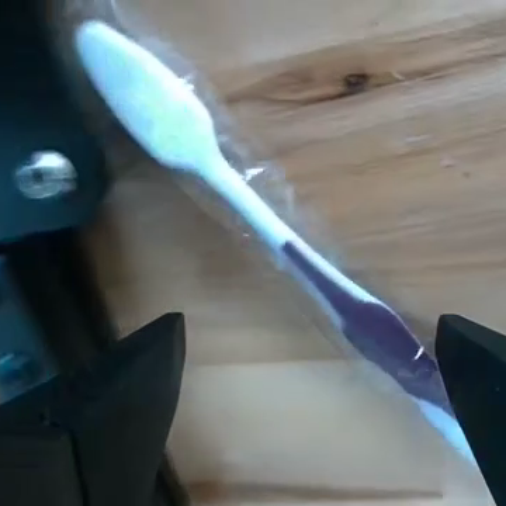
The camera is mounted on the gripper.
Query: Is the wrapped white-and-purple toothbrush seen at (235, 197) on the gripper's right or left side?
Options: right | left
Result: left
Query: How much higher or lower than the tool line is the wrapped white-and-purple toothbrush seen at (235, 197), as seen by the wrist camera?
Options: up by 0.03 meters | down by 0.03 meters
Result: up by 0.03 meters
